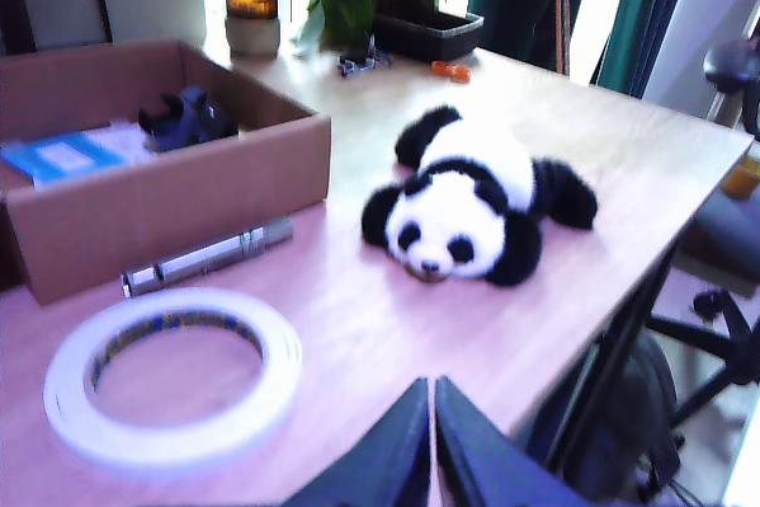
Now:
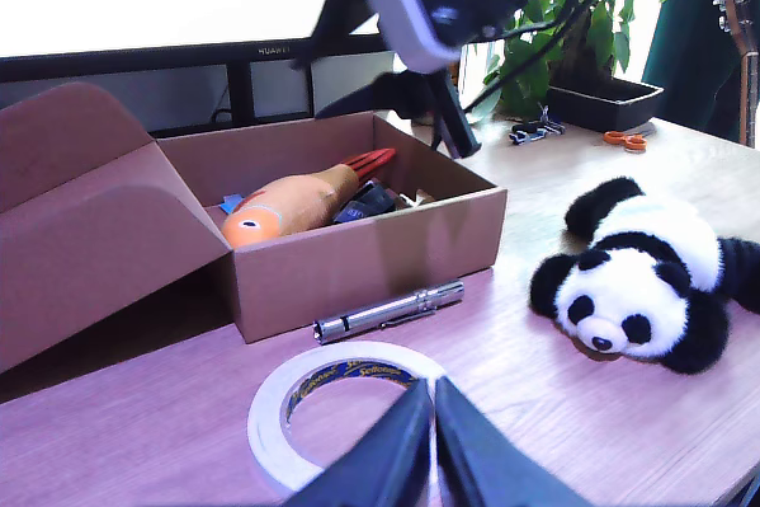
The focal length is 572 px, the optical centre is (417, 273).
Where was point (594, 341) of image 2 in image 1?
[423, 265]
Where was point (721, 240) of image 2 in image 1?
[533, 161]
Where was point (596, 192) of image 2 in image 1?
[422, 120]
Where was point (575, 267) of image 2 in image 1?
[402, 194]
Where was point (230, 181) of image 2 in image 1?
[6, 122]
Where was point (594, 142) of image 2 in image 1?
[422, 73]
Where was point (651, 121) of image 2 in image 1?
[475, 51]
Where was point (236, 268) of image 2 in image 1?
[13, 223]
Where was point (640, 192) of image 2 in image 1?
[458, 117]
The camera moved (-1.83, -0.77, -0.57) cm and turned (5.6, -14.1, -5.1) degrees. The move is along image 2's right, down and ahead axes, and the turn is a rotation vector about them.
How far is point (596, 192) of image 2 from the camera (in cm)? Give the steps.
Same point in image 1: (422, 120)
Lens distortion: small
Corrected for the turn = (422, 120) rotated by (-5.6, 14.1, 5.1) degrees = (576, 182)
Shift in x = 576 − 596 = -20 px
Pixels from centre = 576 − 417 = 159 px
Depth = (focal length × move right − pixels from centre × move ahead) / shift = (572 × (-1.83) − 159 × (-0.57)) / (-20) = (-1046.76 − (-90.63)) / (-20) = -956.13 / (-20) = 47.8 cm
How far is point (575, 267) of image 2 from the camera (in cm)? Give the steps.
Same point in image 1: (402, 194)
Lens distortion: small
Corrected for the turn = (402, 194) rotated by (-5.6, 14.1, 5.1) degrees = (549, 255)
Shift in x = 549 − 575 = -26 px
Pixels from centre = 549 − 417 = 132 px
Depth = (focal length × move right − pixels from centre × move ahead) / shift = (572 × (-1.83) − 132 × (-0.57)) / (-26) = (-1046.76 − (-75.24)) / (-26) = -971.52 / (-26) = 37.4 cm
